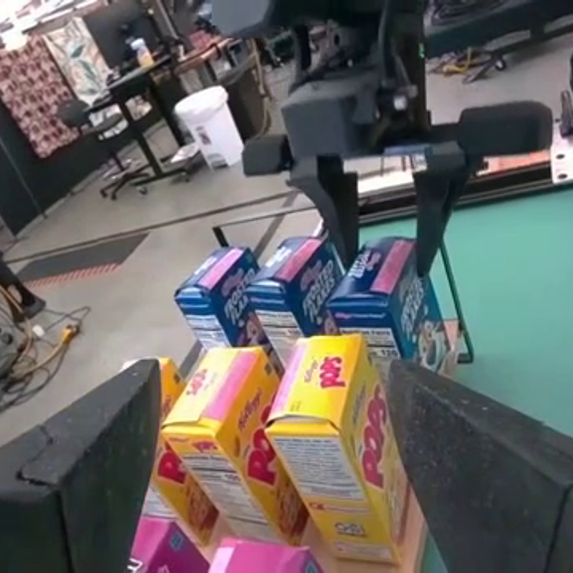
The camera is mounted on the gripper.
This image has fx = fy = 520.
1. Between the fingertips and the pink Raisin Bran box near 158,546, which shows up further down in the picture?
The pink Raisin Bran box near 158,546.
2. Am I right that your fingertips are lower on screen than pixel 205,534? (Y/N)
N.
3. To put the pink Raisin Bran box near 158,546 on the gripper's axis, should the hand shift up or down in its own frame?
down
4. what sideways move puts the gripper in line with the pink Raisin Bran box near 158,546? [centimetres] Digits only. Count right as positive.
-4.3
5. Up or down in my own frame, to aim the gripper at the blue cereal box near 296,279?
down
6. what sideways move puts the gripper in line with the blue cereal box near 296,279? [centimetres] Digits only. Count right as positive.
3.9
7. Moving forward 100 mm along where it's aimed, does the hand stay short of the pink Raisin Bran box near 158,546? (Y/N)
N.
